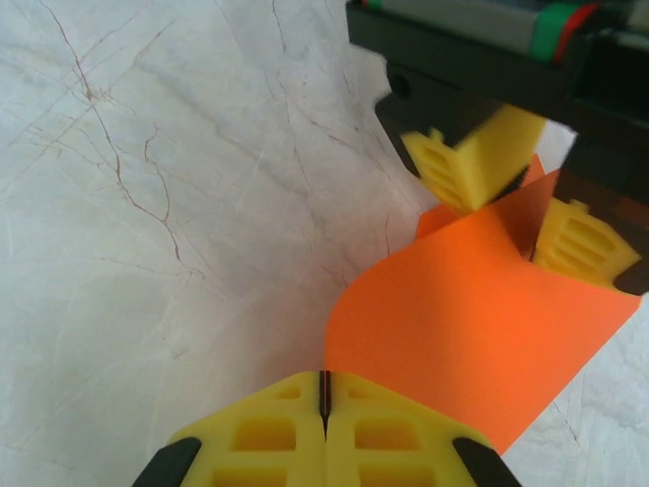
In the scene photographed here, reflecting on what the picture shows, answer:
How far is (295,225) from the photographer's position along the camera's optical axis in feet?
0.440

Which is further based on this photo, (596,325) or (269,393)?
(596,325)

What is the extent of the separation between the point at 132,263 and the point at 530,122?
12.3 centimetres

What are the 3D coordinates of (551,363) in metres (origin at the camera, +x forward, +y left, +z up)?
(0.153, -0.090, -0.046)

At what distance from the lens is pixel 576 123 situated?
0.200 ft

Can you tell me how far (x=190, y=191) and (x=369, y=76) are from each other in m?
0.089

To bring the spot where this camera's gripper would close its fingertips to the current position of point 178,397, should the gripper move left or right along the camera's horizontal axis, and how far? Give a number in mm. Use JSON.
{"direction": "left", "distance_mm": 40}

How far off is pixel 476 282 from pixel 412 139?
0.056 meters

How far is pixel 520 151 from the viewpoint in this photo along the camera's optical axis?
12.6 centimetres

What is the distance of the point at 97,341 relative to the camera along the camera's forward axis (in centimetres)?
10.2

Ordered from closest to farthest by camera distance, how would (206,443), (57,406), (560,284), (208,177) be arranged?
(206,443) → (57,406) → (208,177) → (560,284)

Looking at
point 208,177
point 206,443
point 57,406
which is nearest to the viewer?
point 206,443

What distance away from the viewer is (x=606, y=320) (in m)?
0.174

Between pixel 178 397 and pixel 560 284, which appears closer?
pixel 178 397

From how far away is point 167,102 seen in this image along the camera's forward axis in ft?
0.396

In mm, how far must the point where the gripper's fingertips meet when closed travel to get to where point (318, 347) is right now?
38

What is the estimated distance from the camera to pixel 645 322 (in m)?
0.228

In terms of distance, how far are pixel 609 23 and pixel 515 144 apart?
6.9 cm

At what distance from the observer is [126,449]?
3.99 inches

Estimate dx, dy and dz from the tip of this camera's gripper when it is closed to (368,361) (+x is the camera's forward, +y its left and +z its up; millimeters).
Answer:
(21, -12, 2)

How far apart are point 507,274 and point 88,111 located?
0.460 feet

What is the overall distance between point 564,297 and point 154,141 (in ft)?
0.519

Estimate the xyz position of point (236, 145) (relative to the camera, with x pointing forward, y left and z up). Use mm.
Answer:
(129, 27, 32)

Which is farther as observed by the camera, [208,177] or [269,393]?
[208,177]

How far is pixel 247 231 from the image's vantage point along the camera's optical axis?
12.6 centimetres

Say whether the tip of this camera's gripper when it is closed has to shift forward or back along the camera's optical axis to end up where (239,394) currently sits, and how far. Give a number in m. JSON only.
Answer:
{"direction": "forward", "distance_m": 0.024}

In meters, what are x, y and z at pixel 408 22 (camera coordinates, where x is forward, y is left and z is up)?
(0.072, -0.016, 0.040)
